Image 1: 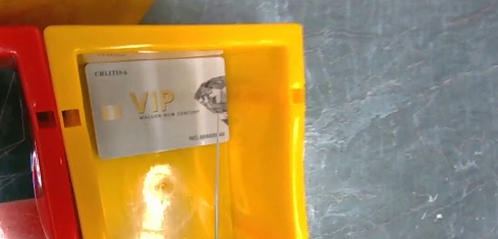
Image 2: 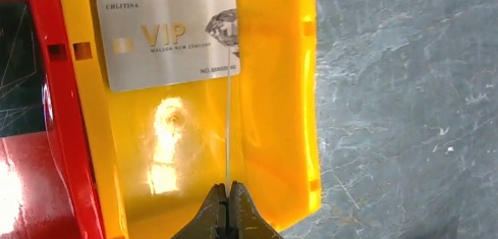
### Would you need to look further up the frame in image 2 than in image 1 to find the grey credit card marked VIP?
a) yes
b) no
a)

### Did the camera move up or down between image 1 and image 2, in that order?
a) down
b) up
a)

